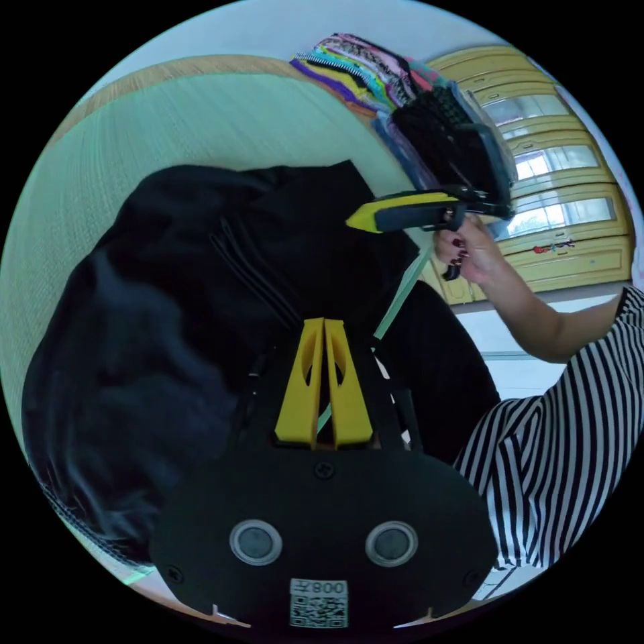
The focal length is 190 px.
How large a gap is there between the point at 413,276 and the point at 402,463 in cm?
53.4

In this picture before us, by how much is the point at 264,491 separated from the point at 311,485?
0.046 feet

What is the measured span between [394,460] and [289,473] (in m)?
0.032

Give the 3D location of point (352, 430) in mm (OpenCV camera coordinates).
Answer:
(11, 38, 64)

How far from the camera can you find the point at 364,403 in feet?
0.239

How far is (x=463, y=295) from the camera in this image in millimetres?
1968

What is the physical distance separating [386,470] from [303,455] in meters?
0.026

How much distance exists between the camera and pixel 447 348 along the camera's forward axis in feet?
1.637

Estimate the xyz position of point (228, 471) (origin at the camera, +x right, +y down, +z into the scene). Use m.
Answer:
(-0.030, 0.045, 0.044)

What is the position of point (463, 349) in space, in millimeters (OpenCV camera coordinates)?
(436, 66, 495)

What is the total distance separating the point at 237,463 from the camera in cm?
4.7

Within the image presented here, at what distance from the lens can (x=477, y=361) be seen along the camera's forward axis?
1.568 feet

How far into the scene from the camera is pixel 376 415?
0.068 metres

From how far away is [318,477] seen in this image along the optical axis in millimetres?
46

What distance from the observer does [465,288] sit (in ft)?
6.221

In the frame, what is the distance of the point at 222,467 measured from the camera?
0.147 feet

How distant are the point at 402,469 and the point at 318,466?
0.026 meters
